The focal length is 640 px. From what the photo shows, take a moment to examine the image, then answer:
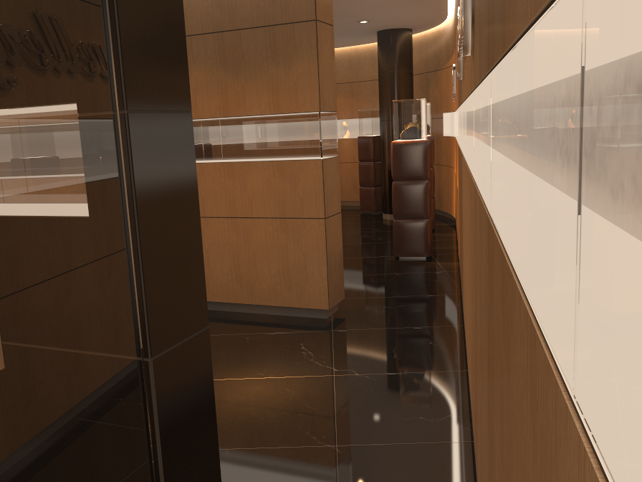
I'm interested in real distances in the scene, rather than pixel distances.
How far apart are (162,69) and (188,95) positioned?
178 millimetres

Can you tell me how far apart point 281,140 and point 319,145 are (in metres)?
0.37

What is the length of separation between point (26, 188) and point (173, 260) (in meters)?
0.80

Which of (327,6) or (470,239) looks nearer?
(470,239)

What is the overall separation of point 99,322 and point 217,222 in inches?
158

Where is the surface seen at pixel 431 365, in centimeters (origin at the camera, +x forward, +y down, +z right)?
(459, 89, 79)

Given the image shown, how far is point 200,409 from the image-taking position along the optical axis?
102 inches

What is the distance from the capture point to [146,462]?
229 centimetres

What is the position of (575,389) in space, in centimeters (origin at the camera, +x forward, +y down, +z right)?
(62, 14, 25)

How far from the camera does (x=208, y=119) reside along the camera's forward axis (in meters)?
5.82

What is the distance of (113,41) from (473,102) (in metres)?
1.67

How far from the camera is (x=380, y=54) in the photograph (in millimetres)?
11142

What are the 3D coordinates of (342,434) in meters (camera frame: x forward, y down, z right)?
(3.62, 1.10, 0.12)

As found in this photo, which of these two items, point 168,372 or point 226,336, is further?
point 226,336

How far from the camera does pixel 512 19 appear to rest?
3.66ft

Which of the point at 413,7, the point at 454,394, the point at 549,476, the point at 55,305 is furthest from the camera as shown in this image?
the point at 413,7

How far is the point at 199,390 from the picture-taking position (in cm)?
258

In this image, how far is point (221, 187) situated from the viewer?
5.90 metres

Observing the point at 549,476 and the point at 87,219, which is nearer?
the point at 549,476

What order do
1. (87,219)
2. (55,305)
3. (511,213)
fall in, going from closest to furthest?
(511,213), (55,305), (87,219)

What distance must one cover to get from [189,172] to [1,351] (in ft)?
3.88

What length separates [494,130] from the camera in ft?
5.47

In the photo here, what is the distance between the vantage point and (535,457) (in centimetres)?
88
